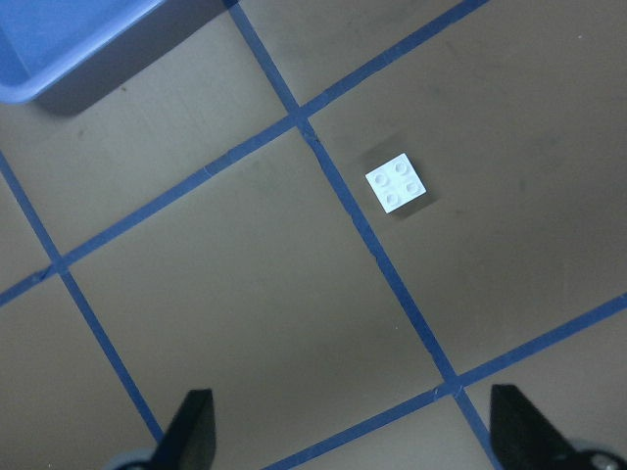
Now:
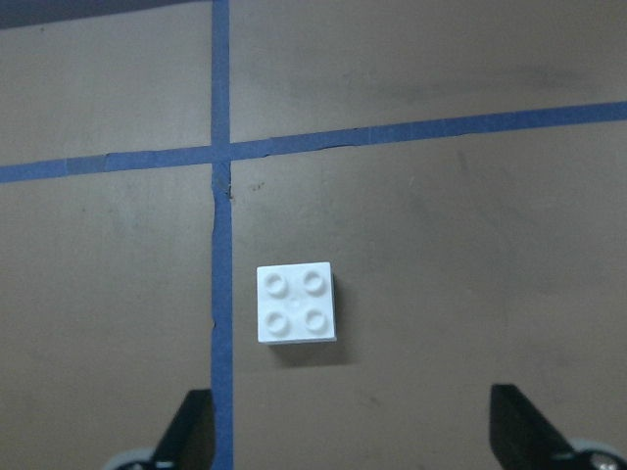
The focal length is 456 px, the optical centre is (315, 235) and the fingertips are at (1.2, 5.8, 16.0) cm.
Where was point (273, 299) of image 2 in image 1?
[383, 188]
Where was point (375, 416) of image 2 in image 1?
[463, 219]
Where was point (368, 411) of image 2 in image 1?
[458, 219]
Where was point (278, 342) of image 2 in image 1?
[397, 208]
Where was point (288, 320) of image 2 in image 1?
[397, 195]
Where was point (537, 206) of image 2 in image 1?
[507, 55]
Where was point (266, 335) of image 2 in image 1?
[390, 208]
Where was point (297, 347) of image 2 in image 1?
[407, 205]
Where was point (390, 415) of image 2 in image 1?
[470, 215]
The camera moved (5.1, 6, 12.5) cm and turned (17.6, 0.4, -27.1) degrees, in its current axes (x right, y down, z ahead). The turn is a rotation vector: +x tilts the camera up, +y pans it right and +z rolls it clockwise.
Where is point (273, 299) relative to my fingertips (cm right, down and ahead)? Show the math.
In image 1: (383, 188)
Lens distortion: small
Without the rotation = (383, 188) rotated by (-17.6, -0.4, 27.1) degrees = (363, 361)
Disparity in x = 363 - 273 = 90 px
Pixels from centre = 363 - 315 = 48 px
Depth = (focal length * move right - pixels from centre * move ahead) / disparity = (456 * 5.1 - 48 * 12.5) / 90 = (2325.6 - 600) / 90 = 1725.6 / 90 = 19.2 cm
Right of the camera = (x - centre x) * depth / focal length = (273 - 315) * 19.2 / 456 = -1.8 cm
Down from the camera = (y - centre y) * depth / focal length = (299 - 235) * 19.2 / 456 = 2.7 cm
From the fingertips = (right, down, depth) - fingertips = (-1.8, 2.7, 19.2) - (1.2, 5.8, 16.0) = (-3.0, -3.1, 3.2) cm
Is that point where the fingertips would close? no
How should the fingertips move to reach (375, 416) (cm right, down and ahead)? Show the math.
In image 1: (463, 219)
Lens distortion: small
Without the rotation = (463, 219) rotated by (-17.6, -0.4, 27.1) degrees = (425, 431)
Disparity in x = 425 - 375 = 50 px
Pixels from centre = 425 - 315 = 110 px
Depth = (focal length * move right - pixels from centre * move ahead) / disparity = (456 * 5.1 - 110 * 12.5) / 50 = (2325.6 - 1375) / 50 = 950.6 / 50 = 19.0 cm
Right of the camera = (x - centre x) * depth / focal length = (375 - 315) * 19.0 / 456 = 2.5 cm
Down from the camera = (y - centre y) * depth / focal length = (416 - 235) * 19.0 / 456 = 7.5 cm
From the fingertips = (right, down, depth) - fingertips = (2.5, 7.5, 19.0) - (1.2, 5.8, 16.0) = (1.3, 1.7, 3.0) cm
Is that point where the fingertips would close? no
